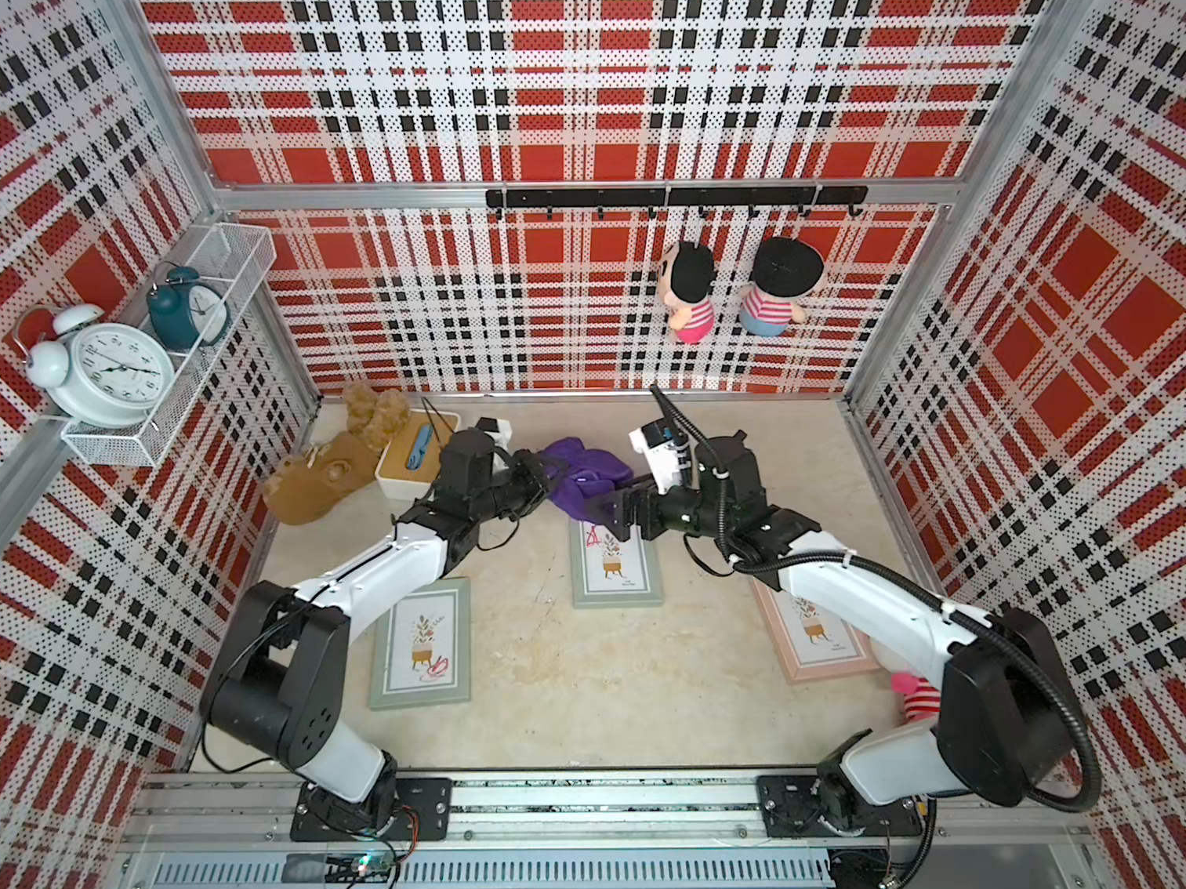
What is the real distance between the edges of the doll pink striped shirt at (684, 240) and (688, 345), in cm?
18.0
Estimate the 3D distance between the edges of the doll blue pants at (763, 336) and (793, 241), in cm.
16.3
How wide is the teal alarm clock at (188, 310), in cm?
9.8
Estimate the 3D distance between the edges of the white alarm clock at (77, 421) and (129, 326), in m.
0.123
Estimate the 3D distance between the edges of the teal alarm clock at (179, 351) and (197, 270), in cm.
11.1
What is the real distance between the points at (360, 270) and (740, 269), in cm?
69.6
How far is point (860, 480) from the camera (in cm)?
109.7
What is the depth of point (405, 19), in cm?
74.8
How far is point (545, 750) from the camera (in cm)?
80.3
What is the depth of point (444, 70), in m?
0.795
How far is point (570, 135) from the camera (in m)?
0.861
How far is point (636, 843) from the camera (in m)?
0.731
